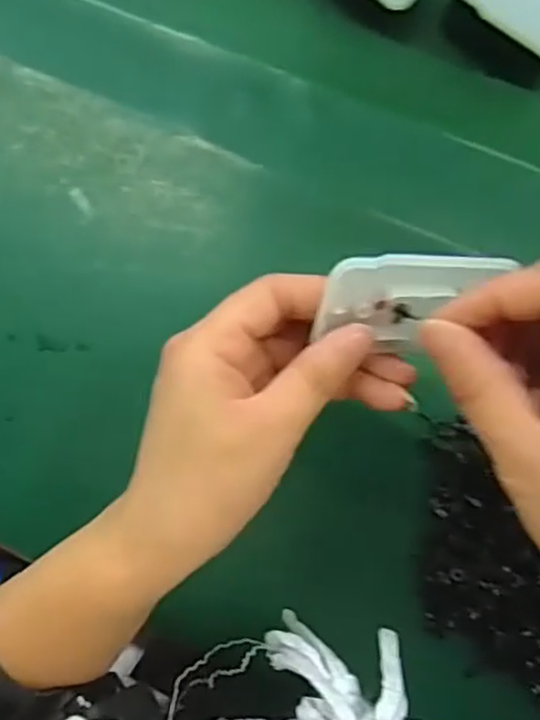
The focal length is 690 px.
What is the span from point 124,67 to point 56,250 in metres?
0.106

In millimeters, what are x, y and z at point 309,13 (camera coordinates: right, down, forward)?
(19, -190, 403)

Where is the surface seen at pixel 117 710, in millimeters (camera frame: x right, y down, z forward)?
(-62, 143, 268)

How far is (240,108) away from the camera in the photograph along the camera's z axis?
380 millimetres

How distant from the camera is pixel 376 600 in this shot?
1.192ft

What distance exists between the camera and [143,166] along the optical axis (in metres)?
0.381

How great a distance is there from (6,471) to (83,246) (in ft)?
0.435

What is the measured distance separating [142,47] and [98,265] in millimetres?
120

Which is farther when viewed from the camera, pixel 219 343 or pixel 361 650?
pixel 361 650

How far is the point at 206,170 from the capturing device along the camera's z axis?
0.379 meters

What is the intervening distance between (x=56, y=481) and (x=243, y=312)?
18.2 cm

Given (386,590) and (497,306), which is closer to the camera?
(497,306)

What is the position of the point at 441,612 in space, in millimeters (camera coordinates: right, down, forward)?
(83, 126, 353)

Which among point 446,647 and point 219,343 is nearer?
point 219,343

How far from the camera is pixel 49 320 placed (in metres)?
0.374

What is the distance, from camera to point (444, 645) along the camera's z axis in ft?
1.168

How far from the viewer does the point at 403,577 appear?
36.1 centimetres

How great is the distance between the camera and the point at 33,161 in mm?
380

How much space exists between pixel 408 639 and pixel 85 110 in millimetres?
330

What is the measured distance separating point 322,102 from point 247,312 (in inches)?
7.06

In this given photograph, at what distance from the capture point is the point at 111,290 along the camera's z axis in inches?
14.86
